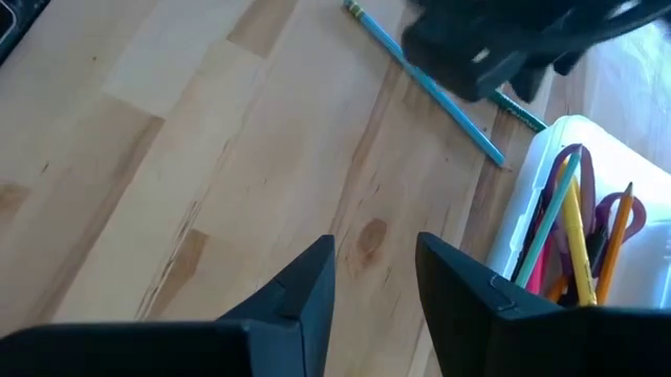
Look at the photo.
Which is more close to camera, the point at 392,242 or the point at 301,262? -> point at 301,262
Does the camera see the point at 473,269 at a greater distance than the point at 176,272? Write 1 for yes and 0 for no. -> 0
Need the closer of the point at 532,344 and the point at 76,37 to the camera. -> point at 532,344
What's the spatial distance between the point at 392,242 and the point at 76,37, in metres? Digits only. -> 0.241
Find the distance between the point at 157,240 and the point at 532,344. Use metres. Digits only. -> 0.202
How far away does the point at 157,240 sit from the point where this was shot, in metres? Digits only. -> 0.199
